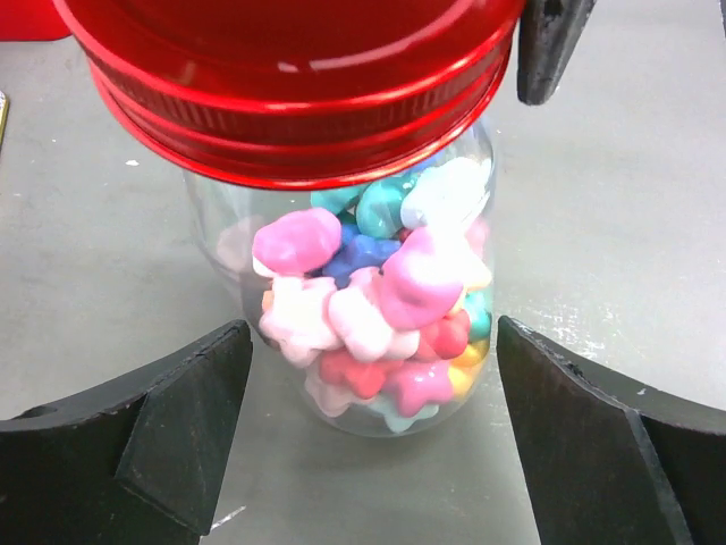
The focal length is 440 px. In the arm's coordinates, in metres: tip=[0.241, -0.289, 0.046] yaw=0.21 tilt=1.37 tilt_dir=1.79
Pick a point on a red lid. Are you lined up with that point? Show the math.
Red lid: at (263, 93)
Going straight down, the gripper lands at: (371, 330)
Offset right in the picture: about -0.003 m
Offset up in the picture: about -0.015 m (measured in the arm's xy plane; from this camera angle, the point appears above the landing spot)
Picture right, in the arm's axes = (cos(yaw), sin(yaw)) = (cos(0.21), sin(0.21)) = (0.978, 0.208)
Picture up, in the arm's axes = (-sin(yaw), cos(yaw)) = (-0.208, 0.978)
Move = offset right * picture right + offset up * picture up = -0.003 * (0.978, 0.208) + (-0.015) * (-0.208, 0.978) = (0.000, -0.015) m
New position = tip + move = (0.241, -0.289) + (0.000, -0.015) = (0.241, -0.304) m
Distance to move = sqrt(0.000^2 + (-0.015)^2) = 0.015 m
Lined up (within 0.02 m)? 0.015 < 0.02, so yes
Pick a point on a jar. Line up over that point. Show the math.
Jar: at (364, 278)
Going straight down, the gripper lands at: (371, 330)
Offset right in the picture: about 0.002 m
Offset up in the picture: about -0.006 m (measured in the arm's xy plane; from this camera angle, the point appears above the landing spot)
Picture right, in the arm's axes = (cos(yaw), sin(yaw)) = (cos(0.21), sin(0.21)) = (0.978, 0.208)
Picture up, in the arm's axes = (-sin(yaw), cos(yaw)) = (-0.208, 0.978)
Move = offset right * picture right + offset up * picture up = 0.002 * (0.978, 0.208) + (-0.006) * (-0.208, 0.978) = (0.003, -0.005) m
New position = tip + move = (0.241, -0.289) + (0.003, -0.005) = (0.244, -0.294) m
Distance to move = sqrt(0.003^2 + (-0.005)^2) = 0.006 m
Lined up before moving (within 0.02 m)? 0.006 < 0.02, so yes
